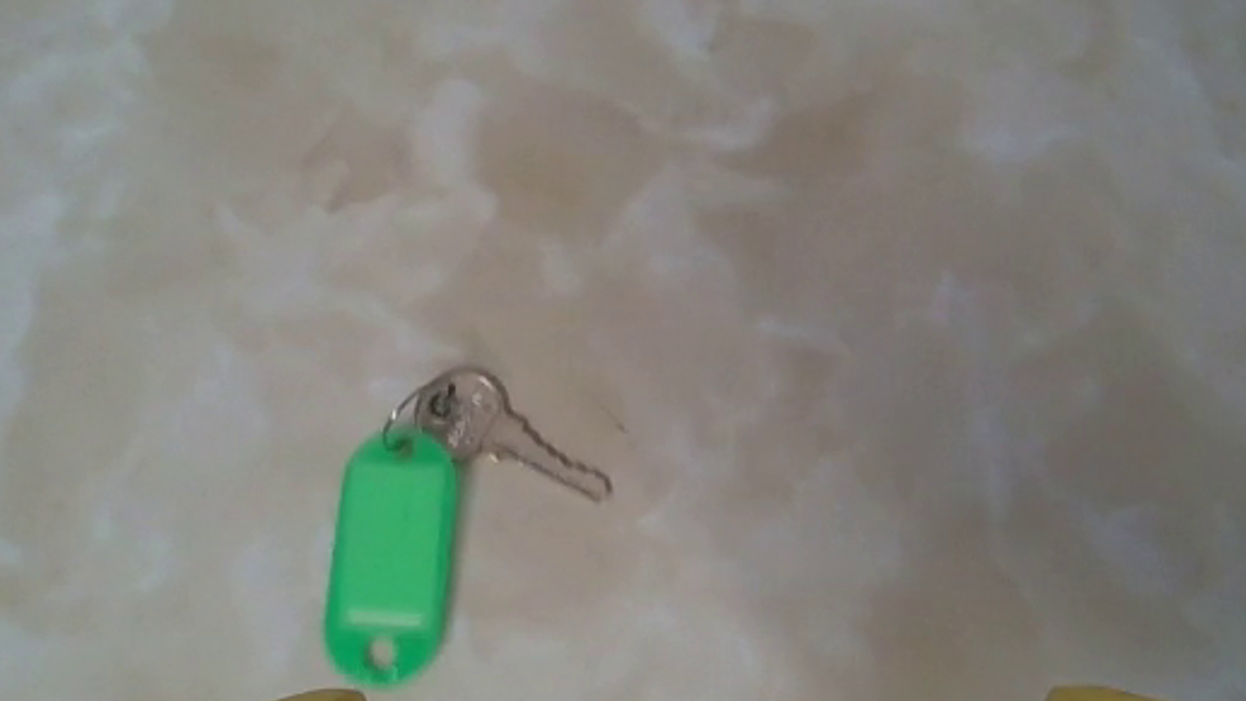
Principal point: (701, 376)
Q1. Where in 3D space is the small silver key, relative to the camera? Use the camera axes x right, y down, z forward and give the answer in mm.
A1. (-47, 7, 191)

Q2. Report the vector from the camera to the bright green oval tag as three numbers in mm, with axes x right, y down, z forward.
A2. (-59, 41, 179)

